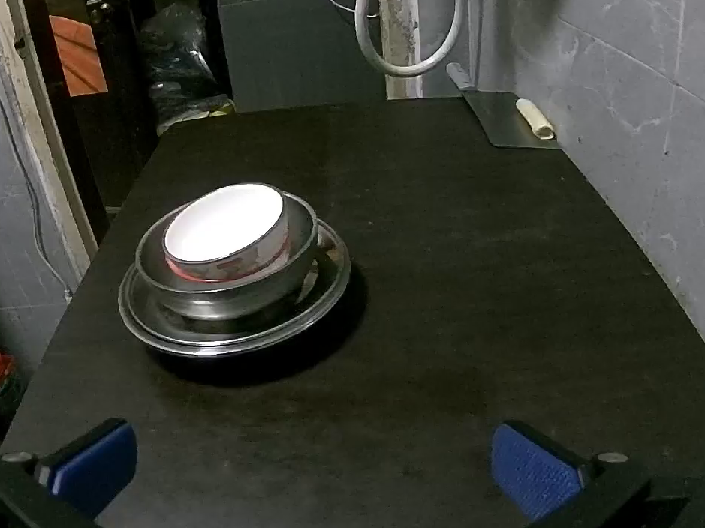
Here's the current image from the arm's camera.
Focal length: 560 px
[request] Is the width of the white bowl at pixel (230, 234) greater than 6.1 cm? (yes/no)
[reply] Yes.
[request] Does the white bowl at pixel (230, 234) need to move down or up in the image so that it reaches the shiny metal dish at pixel (163, 329)?
[reply] Down.
[request] To place the shiny metal dish at pixel (163, 329) at the horizontal centre of the image, should we move it left or right?
[reply] Right.
